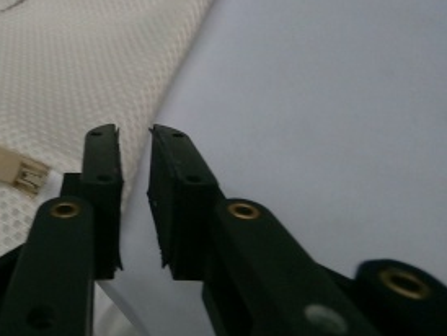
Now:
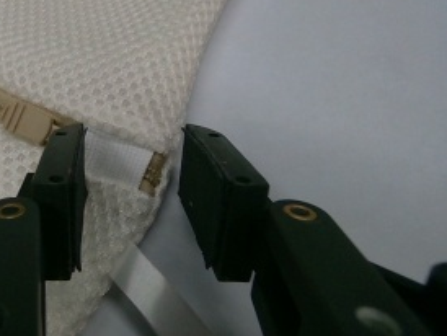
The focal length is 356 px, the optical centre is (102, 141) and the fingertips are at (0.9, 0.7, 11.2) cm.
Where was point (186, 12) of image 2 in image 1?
[141, 85]
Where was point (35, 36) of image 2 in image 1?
[16, 100]
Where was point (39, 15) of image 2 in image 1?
[21, 84]
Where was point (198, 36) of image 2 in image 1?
[151, 102]
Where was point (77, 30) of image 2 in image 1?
[52, 97]
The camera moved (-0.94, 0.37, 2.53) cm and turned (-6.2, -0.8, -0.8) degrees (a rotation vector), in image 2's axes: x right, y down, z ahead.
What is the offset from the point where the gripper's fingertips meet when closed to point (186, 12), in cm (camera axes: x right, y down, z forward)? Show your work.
Match in image 1: (141, 85)
Lens distortion: small
Without the rotation = (141, 85) rotated by (6.2, 0.8, 0.8) degrees = (148, 45)
Shift in x = 148 - 186 = -38 px
Pixels from centre = 148 - 102 = 46 px
Depth = (focal length * move right - pixels from centre * move ahead) / shift = (356 * (-0.94) - 46 * 2.53) / (-38) = (-334.64 - 116.38) / (-38) = -451.02 / (-38) = 11.9 cm
Right of the camera = (x - centre x) * depth / focal length = (186 - 102) * 11.9 / 356 = 2.8 cm
Down from the camera = (y - centre y) * depth / focal length = (12 - 141) * 11.9 / 356 = -4.3 cm
From the fingertips = (right, down, depth) - fingertips = (2.8, -4.3, 11.9) - (0.9, 0.7, 11.2) = (1.9, -5.0, 0.7) cm
If I closed now, would that point be between the fingertips? no
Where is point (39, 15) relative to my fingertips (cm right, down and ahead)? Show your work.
Match in image 1: (21, 84)
Lens distortion: small
Without the rotation = (21, 84) rotated by (6.2, 0.8, 0.8) degrees = (25, 43)
Shift in y = 43 - 15 = 28 px
Pixels from centre = 43 - 141 = -98 px
Depth = (focal length * move down - pixels from centre * move ahead) / shift = (356 * 0.37 - (-98) * 2.53) / 28 = (131.72 - (-247.94)) / 28 = 379.66 / 28 = 13.6 cm
Right of the camera = (x - centre x) * depth / focal length = (39 - 102) * 13.6 / 356 = -2.4 cm
Down from the camera = (y - centre y) * depth / focal length = (15 - 141) * 13.6 / 356 = -4.8 cm
From the fingertips = (right, down, depth) - fingertips = (-2.4, -4.8, 13.6) - (0.9, 0.7, 11.2) = (-3.3, -5.5, 2.4) cm
If I closed now, would that point be between the fingertips? no
